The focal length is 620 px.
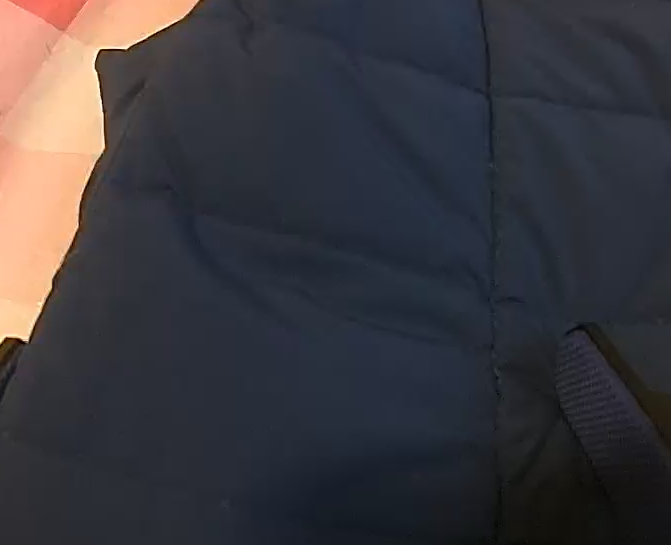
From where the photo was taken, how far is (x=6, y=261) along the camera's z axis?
155 mm

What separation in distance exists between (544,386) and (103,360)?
7.7 cm

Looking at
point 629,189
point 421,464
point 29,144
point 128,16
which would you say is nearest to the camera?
point 421,464

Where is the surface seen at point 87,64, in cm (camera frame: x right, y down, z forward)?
(-9.1, -7.4, 20.3)

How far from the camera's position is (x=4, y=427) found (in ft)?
0.294

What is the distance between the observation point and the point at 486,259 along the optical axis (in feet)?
0.381

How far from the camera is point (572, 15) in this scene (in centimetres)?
15.0

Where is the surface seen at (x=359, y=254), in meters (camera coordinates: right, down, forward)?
(0.004, -0.003, 0.111)

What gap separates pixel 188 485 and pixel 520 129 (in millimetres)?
98

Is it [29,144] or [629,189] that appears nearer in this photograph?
[629,189]

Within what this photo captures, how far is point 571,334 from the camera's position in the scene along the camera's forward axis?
106 mm

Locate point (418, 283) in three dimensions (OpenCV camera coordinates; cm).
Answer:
(1.5, 0.2, 11.1)

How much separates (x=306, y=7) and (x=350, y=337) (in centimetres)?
7.9

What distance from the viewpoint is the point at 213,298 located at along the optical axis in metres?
0.102

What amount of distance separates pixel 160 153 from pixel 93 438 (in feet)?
0.181

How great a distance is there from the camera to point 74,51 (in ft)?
0.673

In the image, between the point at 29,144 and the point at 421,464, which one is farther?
the point at 29,144

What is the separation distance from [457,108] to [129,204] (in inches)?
2.84

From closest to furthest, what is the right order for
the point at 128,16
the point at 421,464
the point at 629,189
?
the point at 421,464, the point at 629,189, the point at 128,16

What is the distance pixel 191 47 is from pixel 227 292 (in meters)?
0.060

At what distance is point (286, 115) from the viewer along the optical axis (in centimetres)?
11.9

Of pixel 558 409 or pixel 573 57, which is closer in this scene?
pixel 558 409

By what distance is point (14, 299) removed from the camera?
0.150m
